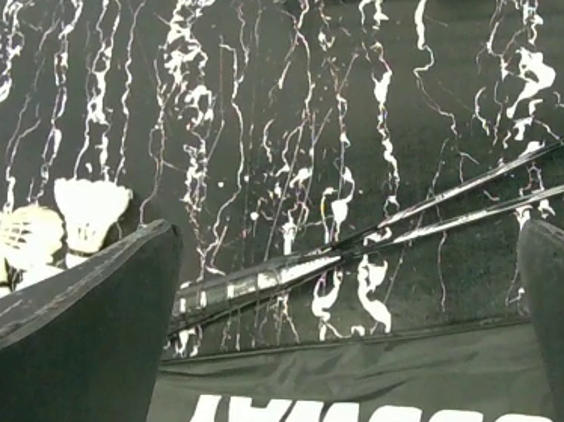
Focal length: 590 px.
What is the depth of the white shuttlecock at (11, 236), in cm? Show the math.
Real span: about 5.3 cm
Opposite edges: (10, 212), (14, 266)
Apparent span = sqrt((14 - 10)^2 + (266 - 212)^2) = 54 px
Depth = focal length * real span / apparent span = 590 * 5.3 / 54 = 57.9 cm
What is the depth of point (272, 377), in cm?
45.0
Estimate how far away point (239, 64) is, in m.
0.568
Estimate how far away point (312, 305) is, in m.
0.465
